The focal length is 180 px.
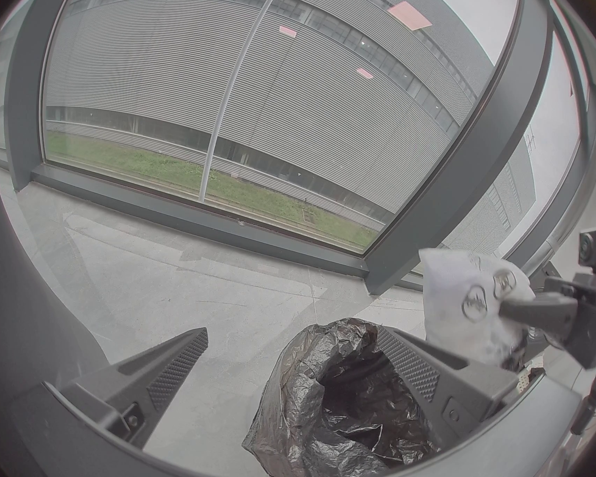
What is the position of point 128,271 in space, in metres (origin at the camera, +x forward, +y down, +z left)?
(0.316, 0.077, 0.393)

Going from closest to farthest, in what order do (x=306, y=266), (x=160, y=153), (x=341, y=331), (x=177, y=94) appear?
(x=341, y=331)
(x=177, y=94)
(x=160, y=153)
(x=306, y=266)

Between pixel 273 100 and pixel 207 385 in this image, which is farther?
pixel 273 100

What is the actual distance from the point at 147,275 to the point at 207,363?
0.24m

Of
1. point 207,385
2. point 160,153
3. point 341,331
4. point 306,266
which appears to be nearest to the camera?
point 341,331

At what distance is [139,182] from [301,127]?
518mm

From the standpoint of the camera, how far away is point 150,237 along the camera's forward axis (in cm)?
40.4

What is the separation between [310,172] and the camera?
50.0cm

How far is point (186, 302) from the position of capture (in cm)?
34.7

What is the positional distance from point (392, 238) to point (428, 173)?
268 millimetres

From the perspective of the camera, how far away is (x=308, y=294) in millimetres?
535

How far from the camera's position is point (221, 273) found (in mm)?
446

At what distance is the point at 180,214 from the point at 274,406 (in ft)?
1.68

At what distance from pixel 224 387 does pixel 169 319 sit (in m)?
0.17

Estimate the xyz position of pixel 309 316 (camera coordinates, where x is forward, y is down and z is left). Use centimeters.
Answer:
(47.9, 21.5, -3.2)

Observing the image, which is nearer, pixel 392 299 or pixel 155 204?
pixel 155 204

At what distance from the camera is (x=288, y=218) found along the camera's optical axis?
0.60m

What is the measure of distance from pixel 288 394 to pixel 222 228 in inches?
18.24

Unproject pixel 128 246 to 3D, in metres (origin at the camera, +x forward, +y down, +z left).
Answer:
(0.352, 0.020, 0.435)

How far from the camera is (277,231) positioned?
60.5 cm

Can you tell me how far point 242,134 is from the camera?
40.8 cm

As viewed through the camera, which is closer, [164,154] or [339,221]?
[164,154]

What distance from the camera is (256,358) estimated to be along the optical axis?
1.101 feet
